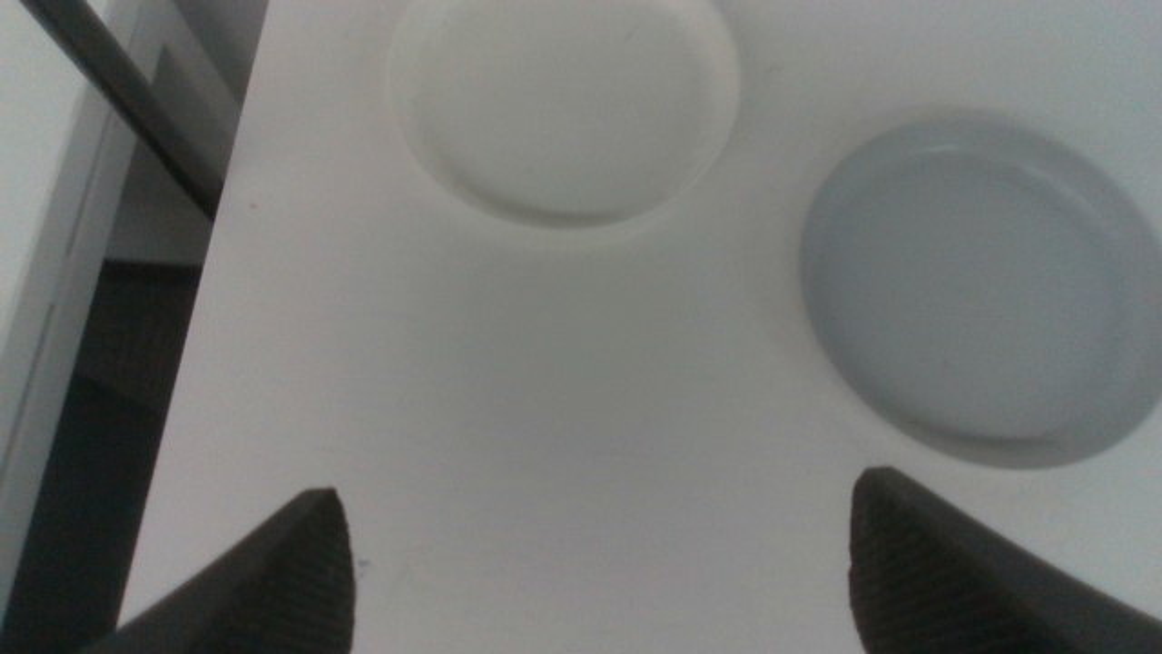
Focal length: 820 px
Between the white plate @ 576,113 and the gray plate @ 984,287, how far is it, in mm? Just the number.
231
